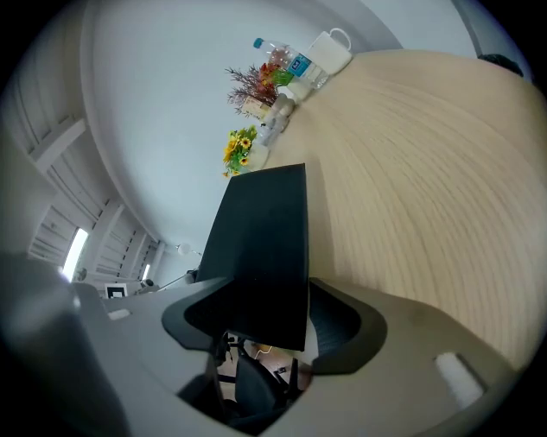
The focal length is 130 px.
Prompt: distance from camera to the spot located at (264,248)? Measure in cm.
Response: 10.3cm

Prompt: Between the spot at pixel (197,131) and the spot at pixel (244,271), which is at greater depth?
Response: The spot at pixel (197,131)

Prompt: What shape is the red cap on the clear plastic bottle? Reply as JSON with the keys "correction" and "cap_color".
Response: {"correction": "The bottle's cap is not red.", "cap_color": "blue"}

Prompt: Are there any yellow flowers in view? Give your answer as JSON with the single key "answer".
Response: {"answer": "yes"}

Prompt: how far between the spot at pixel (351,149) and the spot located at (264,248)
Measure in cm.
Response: 13.5cm

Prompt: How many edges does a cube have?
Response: A cube has twelve edges.

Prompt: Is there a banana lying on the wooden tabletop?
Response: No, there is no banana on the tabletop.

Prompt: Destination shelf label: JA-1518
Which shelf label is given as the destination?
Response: Shelf label JA-1518

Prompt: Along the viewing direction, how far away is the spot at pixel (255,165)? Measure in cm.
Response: 48.4cm

